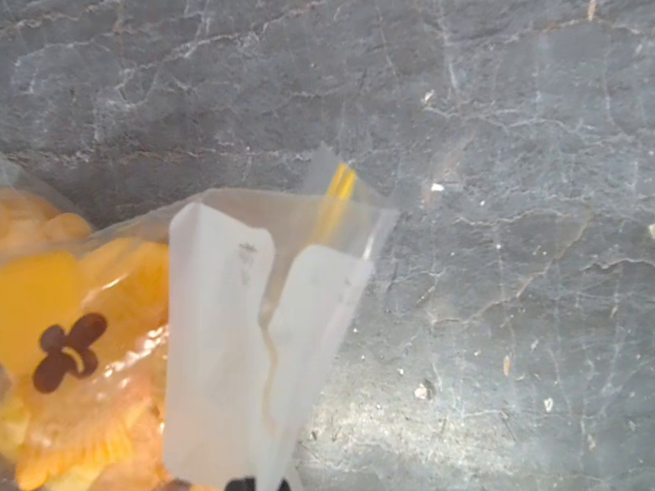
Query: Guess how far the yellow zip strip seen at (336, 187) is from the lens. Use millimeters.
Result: 158 mm
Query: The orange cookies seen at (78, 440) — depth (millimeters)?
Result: 99 mm
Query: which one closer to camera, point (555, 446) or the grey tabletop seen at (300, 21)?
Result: The grey tabletop seen at (300, 21)
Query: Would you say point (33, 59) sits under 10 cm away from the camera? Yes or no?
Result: No
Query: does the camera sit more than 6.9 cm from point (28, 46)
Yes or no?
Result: Yes
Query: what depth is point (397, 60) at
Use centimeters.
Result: 15.5 cm
